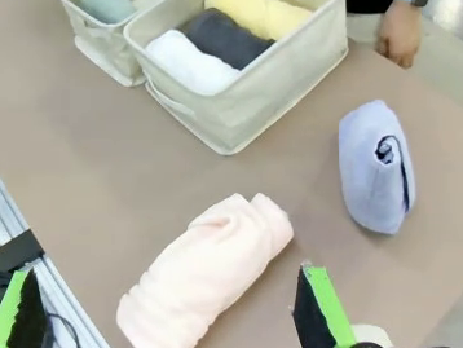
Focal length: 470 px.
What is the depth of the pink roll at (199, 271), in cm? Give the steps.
Physical size ~ 9.9 cm
Edge pixels: (170, 245), (233, 302)
Size in the image = sqrt((233 - 170)**2 + (302 - 245)**2) = 85 px
Depth = focal length * physical size / size in the image = 470 * 9.9 / 85 = 54.7 cm
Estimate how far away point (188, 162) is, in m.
0.69
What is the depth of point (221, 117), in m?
0.60
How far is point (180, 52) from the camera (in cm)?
69.0
